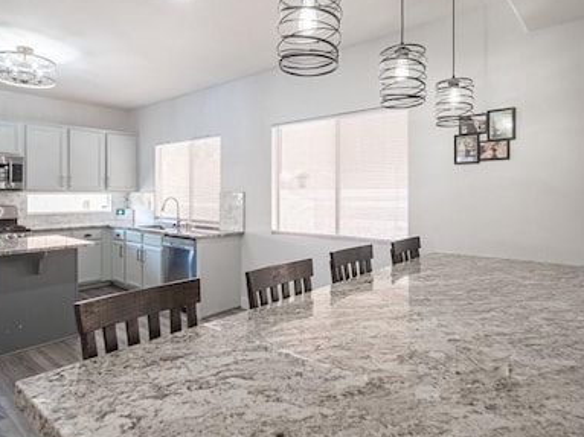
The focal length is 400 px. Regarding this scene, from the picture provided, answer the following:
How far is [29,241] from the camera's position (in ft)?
11.4

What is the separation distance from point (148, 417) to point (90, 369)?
12.9 inches

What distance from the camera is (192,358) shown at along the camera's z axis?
1.14 meters

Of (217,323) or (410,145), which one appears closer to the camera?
(217,323)

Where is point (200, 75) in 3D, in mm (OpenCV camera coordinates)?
(-1074, -1669, 4429)

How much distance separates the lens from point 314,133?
4030 millimetres

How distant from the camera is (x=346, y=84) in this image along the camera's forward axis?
12.0 feet

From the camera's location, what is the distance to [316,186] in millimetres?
4039

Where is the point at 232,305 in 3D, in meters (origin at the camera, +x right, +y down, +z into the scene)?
(-0.71, 0.99, 4.63)

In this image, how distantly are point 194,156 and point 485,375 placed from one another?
4.77m

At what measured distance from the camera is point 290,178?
4.26 meters

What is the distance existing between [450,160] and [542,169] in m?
0.58

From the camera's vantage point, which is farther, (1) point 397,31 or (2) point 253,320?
(1) point 397,31

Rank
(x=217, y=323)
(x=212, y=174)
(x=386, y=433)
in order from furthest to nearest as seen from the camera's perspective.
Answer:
(x=212, y=174)
(x=217, y=323)
(x=386, y=433)

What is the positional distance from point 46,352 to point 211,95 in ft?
11.0

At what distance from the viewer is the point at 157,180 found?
5915mm

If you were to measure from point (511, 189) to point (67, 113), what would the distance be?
18.9 feet

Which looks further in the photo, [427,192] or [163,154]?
[163,154]

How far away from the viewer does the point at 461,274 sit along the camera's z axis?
2.36 m

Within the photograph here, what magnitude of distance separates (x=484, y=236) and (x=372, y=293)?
1525mm

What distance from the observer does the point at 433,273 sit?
2395 millimetres

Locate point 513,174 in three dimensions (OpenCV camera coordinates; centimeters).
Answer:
(152, -32, 291)

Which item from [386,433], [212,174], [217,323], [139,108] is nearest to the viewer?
[386,433]
